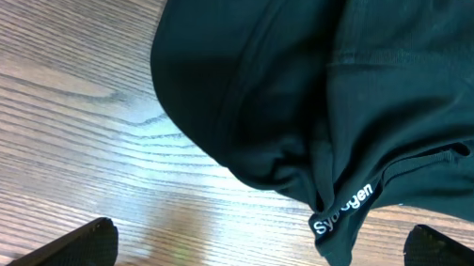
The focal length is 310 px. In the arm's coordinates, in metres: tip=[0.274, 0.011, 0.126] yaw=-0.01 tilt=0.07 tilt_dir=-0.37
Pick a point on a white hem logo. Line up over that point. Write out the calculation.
White hem logo: at (323, 226)
Spot straight below the gripper: (250, 90)
Offset right in the image ≈ 0.049 m
Offset up in the image ≈ -0.084 m
Image right, in the arm's axes = (cos(yaw), sin(yaw)) = (cos(-0.01), sin(-0.01)) = (1.000, -0.010)
Image up, in the arm's axes = (-sin(yaw), cos(yaw)) = (0.010, 1.000)
Move = offset right · image right + offset up · image up = 0.049 · (1.000, -0.010) + (-0.084) · (0.010, 1.000) = (0.048, -0.084) m
Goal = tip + move = (0.274, 0.011) + (0.048, -0.084) = (0.322, -0.073) m
Length of the move = √(0.048² + (-0.084)²) = 0.097 m
Already lined up (within 0.02 m)? 0.097 ≥ 0.02, so no
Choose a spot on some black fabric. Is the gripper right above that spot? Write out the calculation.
Black fabric: at (347, 80)
Spot straight below the gripper: (250, 90)
Offset right in the image ≈ 0.058 m
Offset up in the image ≈ 0.016 m
Image right, in the arm's axes = (cos(yaw), sin(yaw)) = (cos(-0.01), sin(-0.01)) = (1.000, -0.010)
Image up, in the arm's axes = (-sin(yaw), cos(yaw)) = (0.010, 1.000)
Move = offset right · image right + offset up · image up = 0.058 · (1.000, -0.010) + 0.016 · (0.010, 1.000) = (0.058, 0.015) m
Goal = tip + move = (0.274, 0.011) + (0.058, 0.015) = (0.332, 0.026) m
Length of the move = √(0.058² + 0.015²) = 0.060 m
Lined up (within 0.02 m)? 0.060 ≥ 0.02, so no
